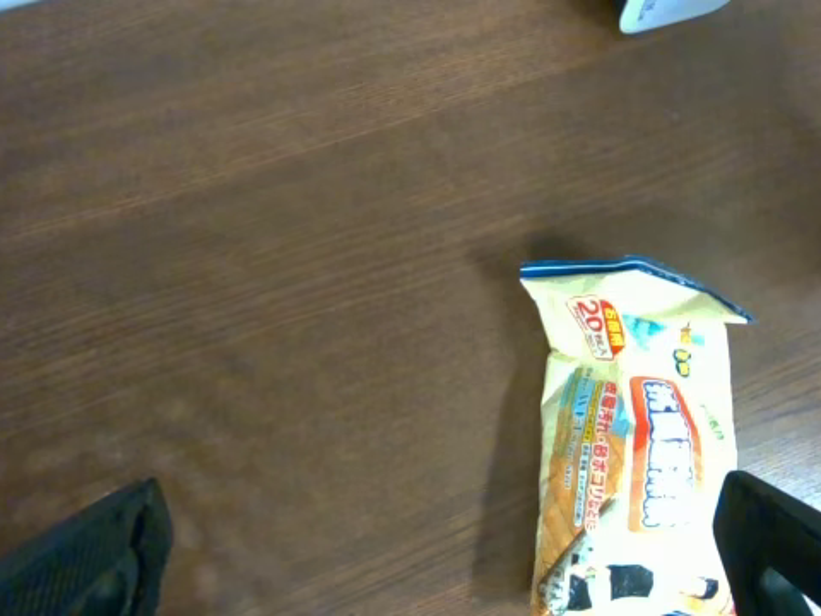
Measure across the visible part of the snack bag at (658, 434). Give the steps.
Real span ≈ 10.8 cm
Endpoints: (542, 436), (732, 434)
Span in pixels = √((732 − 542)² + (436 − 434)²) = 190 px
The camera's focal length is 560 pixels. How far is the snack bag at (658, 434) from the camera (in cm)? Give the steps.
Distance from the camera = focal length × real span ÷ span in pixels = 560 × 10.8 ÷ 190 = 31.8 cm
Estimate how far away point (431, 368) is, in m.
0.35
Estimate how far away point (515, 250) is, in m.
0.36
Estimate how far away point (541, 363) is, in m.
0.35
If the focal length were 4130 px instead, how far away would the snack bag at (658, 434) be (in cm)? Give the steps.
Distance from the camera = focal length × real span ÷ span in pixels = 4130 × 10.8 ÷ 190 = 234.8 cm
